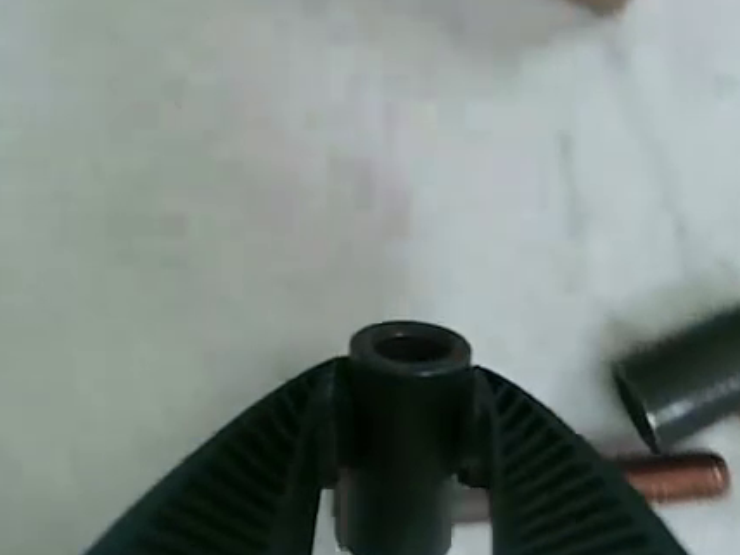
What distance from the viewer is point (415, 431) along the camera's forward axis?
4.66 inches

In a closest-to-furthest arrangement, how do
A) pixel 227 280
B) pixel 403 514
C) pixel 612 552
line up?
pixel 612 552 < pixel 403 514 < pixel 227 280

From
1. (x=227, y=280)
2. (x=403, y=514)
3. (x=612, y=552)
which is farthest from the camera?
(x=227, y=280)

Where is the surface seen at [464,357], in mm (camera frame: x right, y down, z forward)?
(15, 12, 120)

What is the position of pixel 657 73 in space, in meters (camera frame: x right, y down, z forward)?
(0.058, -0.041, 0.152)

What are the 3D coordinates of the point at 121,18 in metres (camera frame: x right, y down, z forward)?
(-0.051, -0.053, 0.164)

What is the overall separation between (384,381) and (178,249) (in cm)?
6.5

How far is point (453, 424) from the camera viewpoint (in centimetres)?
12.1

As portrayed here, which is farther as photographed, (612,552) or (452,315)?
(452,315)

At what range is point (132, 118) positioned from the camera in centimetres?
16.3

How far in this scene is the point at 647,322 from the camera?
153mm

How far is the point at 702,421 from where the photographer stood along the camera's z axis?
5.50 inches

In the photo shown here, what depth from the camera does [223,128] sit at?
0.161 m

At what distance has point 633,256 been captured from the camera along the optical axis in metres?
0.153

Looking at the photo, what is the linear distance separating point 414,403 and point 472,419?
0.035 feet

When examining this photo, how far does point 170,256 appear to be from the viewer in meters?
0.162

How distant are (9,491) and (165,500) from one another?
8.5 cm

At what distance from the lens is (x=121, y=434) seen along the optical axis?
163mm

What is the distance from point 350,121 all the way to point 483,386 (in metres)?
0.065

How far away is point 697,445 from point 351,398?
0.075 meters

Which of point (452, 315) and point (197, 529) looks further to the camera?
point (452, 315)

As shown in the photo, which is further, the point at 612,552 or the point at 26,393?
the point at 26,393

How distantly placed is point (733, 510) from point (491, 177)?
0.082 meters
